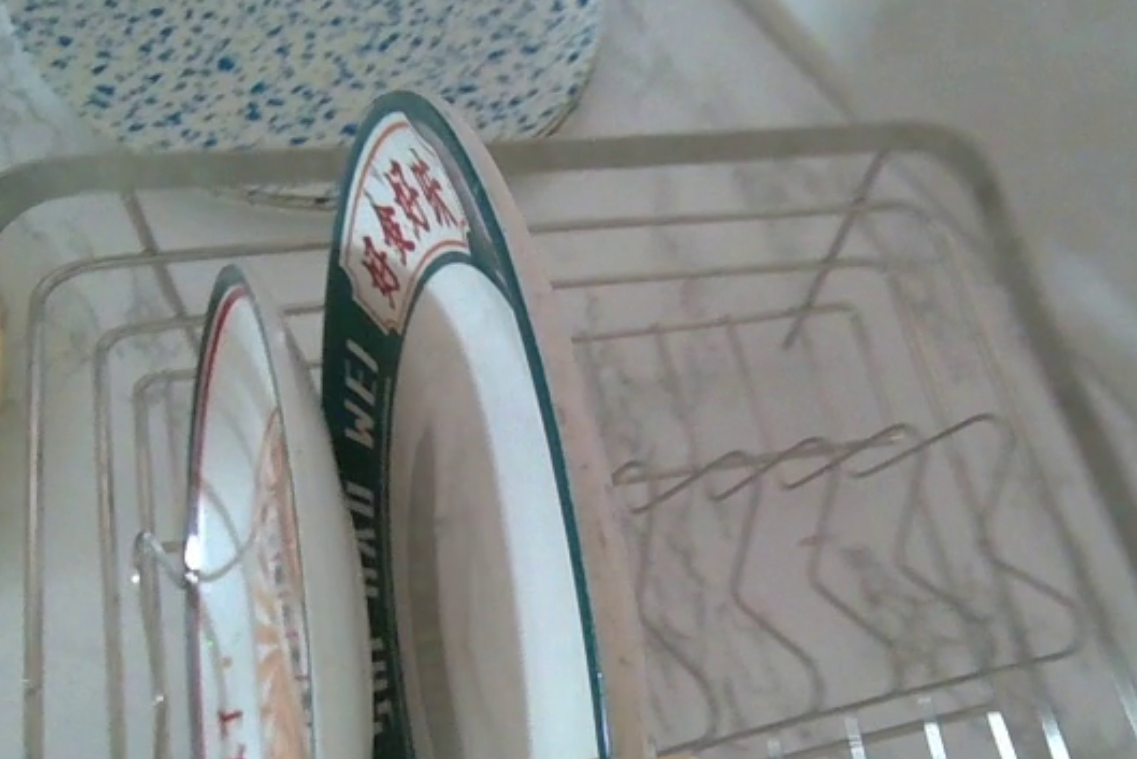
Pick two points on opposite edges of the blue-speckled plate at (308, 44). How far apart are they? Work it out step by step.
Physical size ≈ 23.0 cm
Opposite edges: (24, 53), (594, 53)
Size in the image = 594 − 24 = 570 px
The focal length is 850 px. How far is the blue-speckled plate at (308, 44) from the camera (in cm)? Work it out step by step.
Distance = focal length × physical size ÷ size in the image = 850 × 23.0 ÷ 570 = 34.3 cm
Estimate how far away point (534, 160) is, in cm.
36.4
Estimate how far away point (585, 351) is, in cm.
35.8
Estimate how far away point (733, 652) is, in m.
0.325
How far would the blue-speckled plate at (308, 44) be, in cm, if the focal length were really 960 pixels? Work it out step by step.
Distance = focal length × physical size ÷ size in the image = 960 × 23.0 ÷ 570 = 38.7 cm
